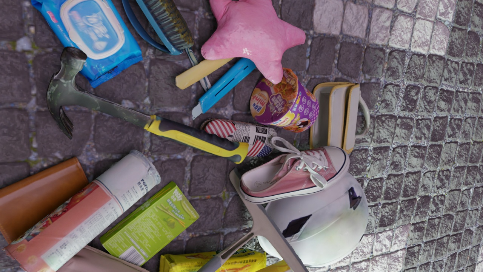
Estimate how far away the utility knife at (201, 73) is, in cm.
59.8
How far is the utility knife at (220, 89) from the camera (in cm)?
62.3
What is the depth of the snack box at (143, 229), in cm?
61.7
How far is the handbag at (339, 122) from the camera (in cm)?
78.7
